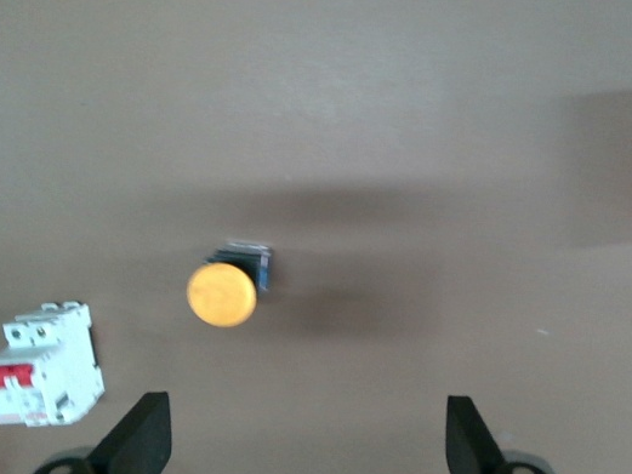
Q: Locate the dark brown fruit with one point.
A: This photo doesn't show any dark brown fruit.
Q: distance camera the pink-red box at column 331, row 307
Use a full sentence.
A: This photo doesn't show any pink-red box.
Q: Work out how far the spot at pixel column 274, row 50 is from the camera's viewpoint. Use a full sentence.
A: Seen from the camera, the spot at pixel column 274, row 50 lies at a depth of 32.6 cm.
